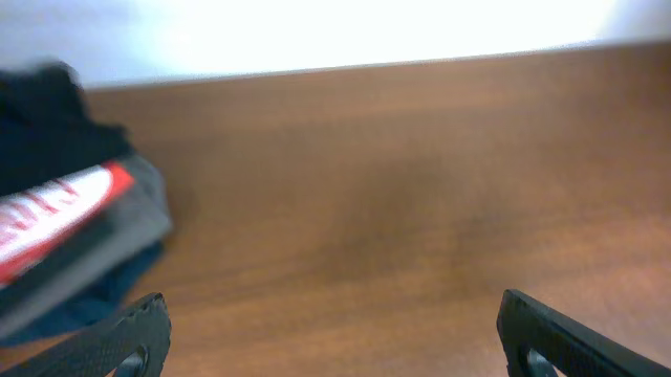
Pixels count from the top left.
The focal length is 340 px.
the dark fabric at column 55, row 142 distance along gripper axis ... 0.232m
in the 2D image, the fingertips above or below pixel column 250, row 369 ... above
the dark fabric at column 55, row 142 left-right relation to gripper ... left
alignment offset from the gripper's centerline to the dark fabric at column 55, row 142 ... left 0.265m and down 0.028m
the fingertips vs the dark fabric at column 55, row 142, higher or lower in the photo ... lower
